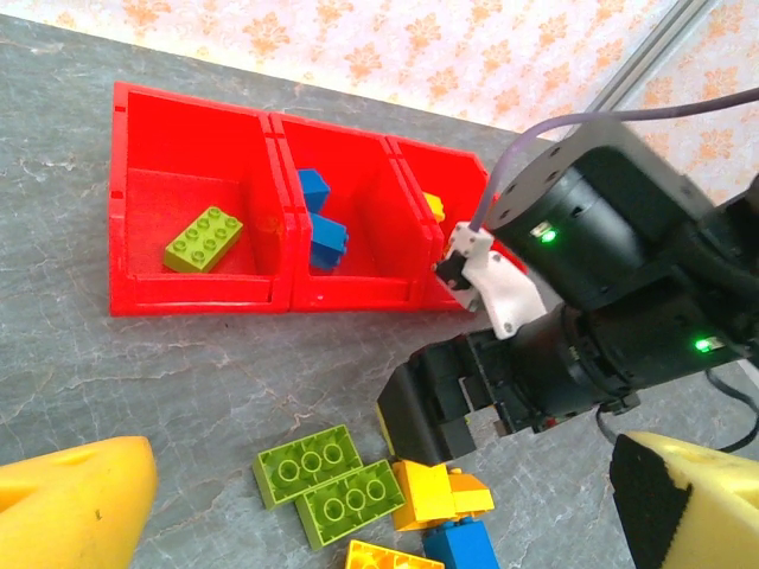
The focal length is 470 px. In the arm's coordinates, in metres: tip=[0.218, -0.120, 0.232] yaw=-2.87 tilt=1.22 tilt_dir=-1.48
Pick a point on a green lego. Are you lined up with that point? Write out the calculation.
Green lego: at (349, 503)
Where the gripper would land if it went straight down: below the image
Offset right in the image ~ 0.079 m
Offset up in the image ~ 0.059 m
Image right, in the arm's axes = (cos(yaw), sin(yaw)) = (cos(-2.87), sin(-2.87)) = (-0.963, -0.268)
Image up, in the arm's axes = (-sin(yaw), cos(yaw)) = (0.268, -0.963)
Move = offset right * image right + offset up * image up = 0.079 * (-0.963, -0.268) + 0.059 * (0.268, -0.963) = (-0.060, -0.078) m
Target = tip + move = (0.218, -0.120) + (-0.060, -0.078) = (0.158, -0.198) m
Length of the move = sqrt((-0.060)**2 + (-0.078)**2) = 0.098 m
Lined up (within 0.02 m)? 0.098 >= 0.02, so no
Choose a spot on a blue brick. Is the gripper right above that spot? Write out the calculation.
Blue brick: at (330, 236)
Where the gripper would land if it went straight down: below the image
Offset right in the image ~ 0.040 m
Offset up in the image ~ 0.268 m
Image right, in the arm's axes = (cos(yaw), sin(yaw)) = (cos(-2.87), sin(-2.87)) = (-0.963, -0.268)
Image up, in the arm's axes = (-sin(yaw), cos(yaw)) = (0.268, -0.963)
Move = offset right * image right + offset up * image up = 0.040 * (-0.963, -0.268) + 0.268 * (0.268, -0.963) = (0.033, -0.269) m
Target = tip + move = (0.218, -0.120) + (0.033, -0.269) = (0.251, -0.389) m
Length of the move = sqrt(0.033**2 + (-0.269)**2) = 0.271 m
Lined up (within 0.02 m)? 0.271 >= 0.02, so no
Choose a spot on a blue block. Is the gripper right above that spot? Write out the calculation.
Blue block: at (463, 545)
Where the gripper would land if it went straight down: below the image
Offset right in the image ~ 0.149 m
Offset up in the image ~ 0.036 m
Image right, in the arm's axes = (cos(yaw), sin(yaw)) = (cos(-2.87), sin(-2.87)) = (-0.963, -0.268)
Image up, in the arm's axes = (-sin(yaw), cos(yaw)) = (0.268, -0.963)
Move = offset right * image right + offset up * image up = 0.149 * (-0.963, -0.268) + 0.036 * (0.268, -0.963) = (-0.134, -0.075) m
Target = tip + move = (0.218, -0.120) + (-0.134, -0.075) = (0.084, -0.195) m
Length of the move = sqrt((-0.134)**2 + (-0.075)**2) = 0.154 m
Lined up (within 0.02 m)? 0.154 >= 0.02, so no
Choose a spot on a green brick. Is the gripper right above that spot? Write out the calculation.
Green brick: at (202, 245)
Where the gripper would land if it went straight down: below the image
Offset right in the image ~ -0.057 m
Offset up in the image ~ 0.230 m
Image right, in the arm's axes = (cos(yaw), sin(yaw)) = (cos(-2.87), sin(-2.87)) = (-0.963, -0.268)
Image up, in the arm's axes = (-sin(yaw), cos(yaw)) = (0.268, -0.963)
Move = offset right * image right + offset up * image up = -0.057 * (-0.963, -0.268) + 0.230 * (0.268, -0.963) = (0.117, -0.206) m
Target = tip + move = (0.218, -0.120) + (0.117, -0.206) = (0.335, -0.326) m
Length of the move = sqrt(0.117**2 + (-0.206)**2) = 0.237 m
Lined up (within 0.02 m)? 0.237 >= 0.02, so no
